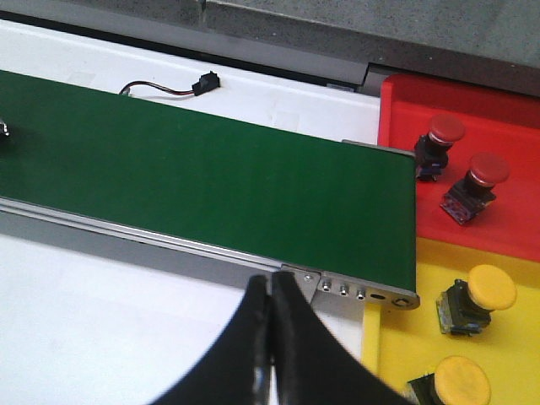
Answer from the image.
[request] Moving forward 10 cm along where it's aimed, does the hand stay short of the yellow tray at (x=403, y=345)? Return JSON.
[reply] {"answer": true}
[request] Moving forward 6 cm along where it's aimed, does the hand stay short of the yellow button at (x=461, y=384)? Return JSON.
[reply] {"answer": true}
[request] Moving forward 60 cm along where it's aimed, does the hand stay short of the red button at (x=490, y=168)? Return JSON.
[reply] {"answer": false}
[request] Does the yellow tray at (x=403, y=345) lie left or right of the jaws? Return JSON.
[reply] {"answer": "right"}
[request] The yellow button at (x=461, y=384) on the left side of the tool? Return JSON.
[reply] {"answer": false}
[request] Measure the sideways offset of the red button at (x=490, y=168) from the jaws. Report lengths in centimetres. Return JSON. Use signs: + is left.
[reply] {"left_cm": -21.1}
